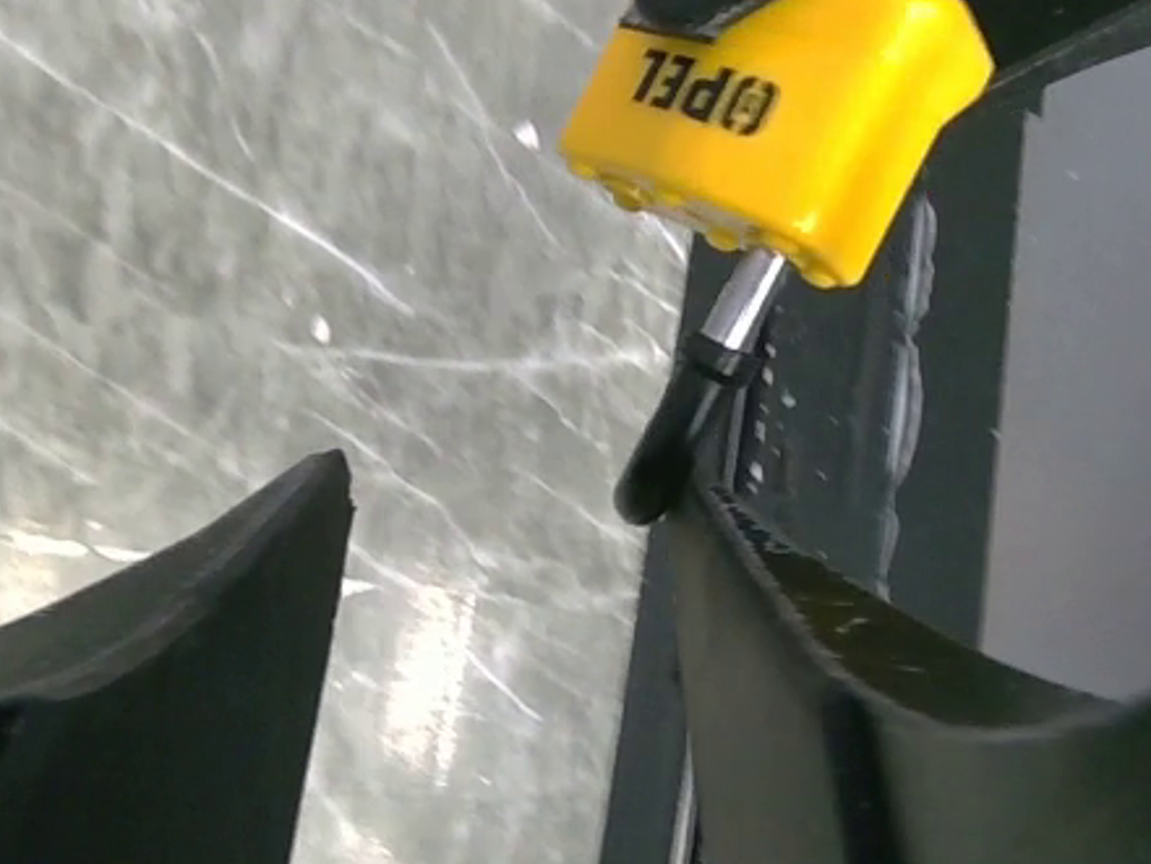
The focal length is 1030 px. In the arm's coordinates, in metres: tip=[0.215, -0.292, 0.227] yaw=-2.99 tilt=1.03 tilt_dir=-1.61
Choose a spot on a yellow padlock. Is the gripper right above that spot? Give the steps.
Yellow padlock: pixel (779, 134)
Going straight down, the gripper lands at: (344, 483)
Offset right in the image: about 0.020 m
Offset up in the image: about 0.041 m
Image right, in the arm's axes = (cos(yaw), sin(yaw)) = (cos(-2.99), sin(-2.99)) = (-0.989, -0.151)
Image up, in the arm's axes = (-sin(yaw), cos(yaw)) = (0.151, -0.989)
Move = offset right * image right + offset up * image up = 0.020 * (-0.989, -0.151) + 0.041 * (0.151, -0.989) = (-0.014, -0.044) m
Target = tip + move = (0.215, -0.292) + (-0.014, -0.044) = (0.201, -0.336) m
Distance to move = sqrt((-0.014)^2 + (-0.044)^2) = 0.046 m
Lined up (within 0.02 m)? 0.046 >= 0.02, so no
